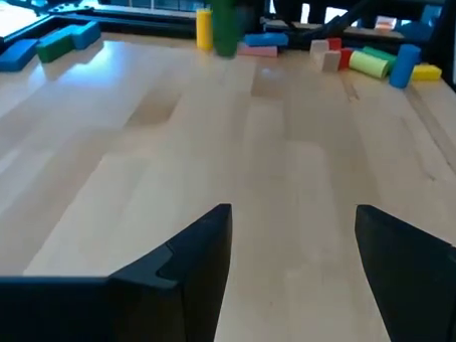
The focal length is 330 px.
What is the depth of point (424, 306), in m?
0.068
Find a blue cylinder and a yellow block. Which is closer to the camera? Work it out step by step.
Blue cylinder: pixel (408, 58), depth ≈ 48.3 cm
Yellow block: pixel (203, 20), depth ≈ 54.9 cm
Compare the depths: 48.3 < 54.9
Closer to the camera: blue cylinder
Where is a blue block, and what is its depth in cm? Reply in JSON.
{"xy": [13, 60], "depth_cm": 44.8}
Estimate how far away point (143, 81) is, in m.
0.456
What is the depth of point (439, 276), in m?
0.063
